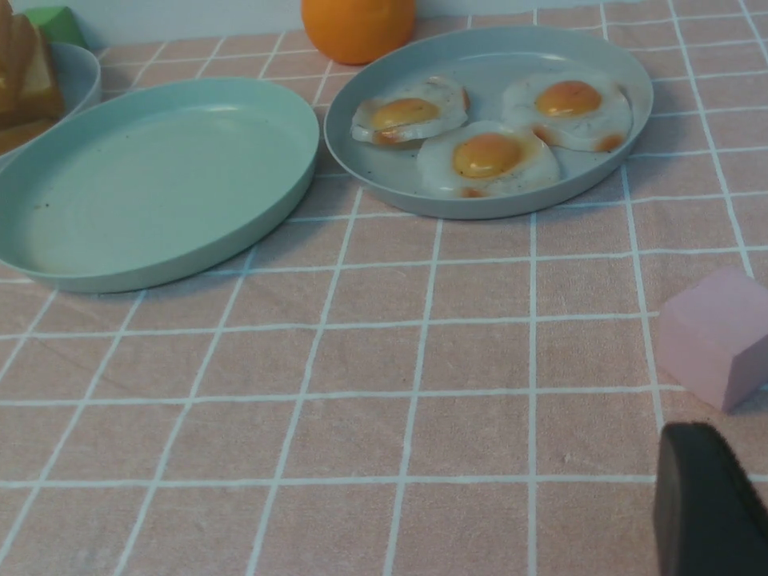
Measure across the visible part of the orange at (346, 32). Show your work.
Actual span: about 7.2 cm
Edges: (306, 32), (412, 32)
Span in the image = 412 - 306 = 106 px
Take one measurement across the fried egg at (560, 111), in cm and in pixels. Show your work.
Actual span: about 7.5 cm
Edges: (502, 111), (631, 111)
Span in the image = 631 - 502 = 129 px
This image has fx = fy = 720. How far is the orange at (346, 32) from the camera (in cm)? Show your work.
Depth = focal length * actual span / span in the image = 720 * 7.2 / 106 = 48.9 cm
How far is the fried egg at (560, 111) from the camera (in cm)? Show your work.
Depth = focal length * actual span / span in the image = 720 * 7.5 / 129 = 41.9 cm
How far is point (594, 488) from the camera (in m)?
0.258
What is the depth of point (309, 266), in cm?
36.2
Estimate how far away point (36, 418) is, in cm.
31.0
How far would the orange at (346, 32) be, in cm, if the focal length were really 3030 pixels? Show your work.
Depth = focal length * actual span / span in the image = 3030 * 7.2 / 106 = 205.8 cm
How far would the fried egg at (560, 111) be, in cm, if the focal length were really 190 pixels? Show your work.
Depth = focal length * actual span / span in the image = 190 * 7.5 / 129 = 11.0 cm
